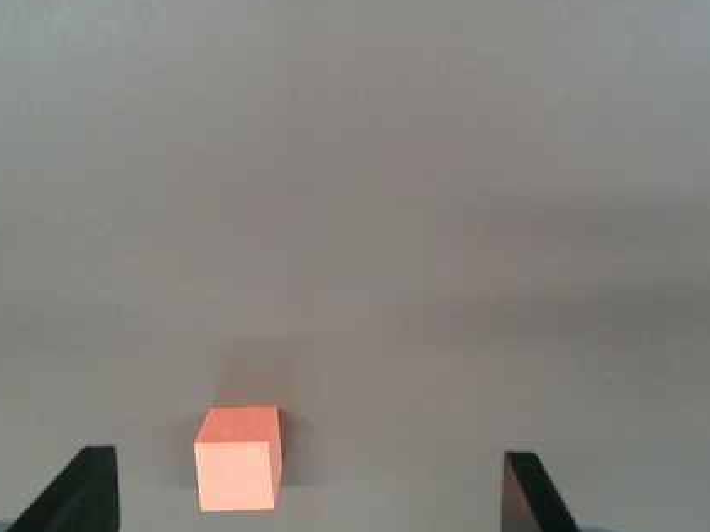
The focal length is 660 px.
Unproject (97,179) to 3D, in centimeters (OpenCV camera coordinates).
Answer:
(-20.5, -6.9, 51.7)

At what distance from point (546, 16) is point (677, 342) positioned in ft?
0.98

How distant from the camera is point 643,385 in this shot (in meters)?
0.57

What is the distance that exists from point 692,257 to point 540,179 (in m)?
0.15

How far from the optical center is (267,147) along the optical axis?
51.1cm

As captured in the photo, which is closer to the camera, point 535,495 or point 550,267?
point 535,495

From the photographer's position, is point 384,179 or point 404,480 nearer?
point 384,179

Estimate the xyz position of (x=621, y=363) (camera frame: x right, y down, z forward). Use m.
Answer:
(0.230, 0.084, 0.568)

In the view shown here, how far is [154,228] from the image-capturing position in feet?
1.74

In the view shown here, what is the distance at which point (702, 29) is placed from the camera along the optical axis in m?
0.49

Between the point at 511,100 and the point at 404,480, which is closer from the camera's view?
the point at 511,100

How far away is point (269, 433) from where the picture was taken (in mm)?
544

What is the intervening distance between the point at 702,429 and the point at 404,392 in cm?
27.0

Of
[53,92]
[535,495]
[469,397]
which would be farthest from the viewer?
[469,397]

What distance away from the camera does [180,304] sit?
0.55m

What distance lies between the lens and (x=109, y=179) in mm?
517

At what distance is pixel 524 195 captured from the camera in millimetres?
524

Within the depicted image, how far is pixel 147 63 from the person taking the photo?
491 mm

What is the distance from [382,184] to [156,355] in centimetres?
24.1

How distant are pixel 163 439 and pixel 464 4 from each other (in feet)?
1.46

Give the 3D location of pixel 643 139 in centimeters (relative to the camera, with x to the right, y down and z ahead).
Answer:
(22.9, -10.1, 51.2)

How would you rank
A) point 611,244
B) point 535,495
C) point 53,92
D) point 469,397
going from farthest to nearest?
point 469,397 → point 611,244 → point 53,92 → point 535,495
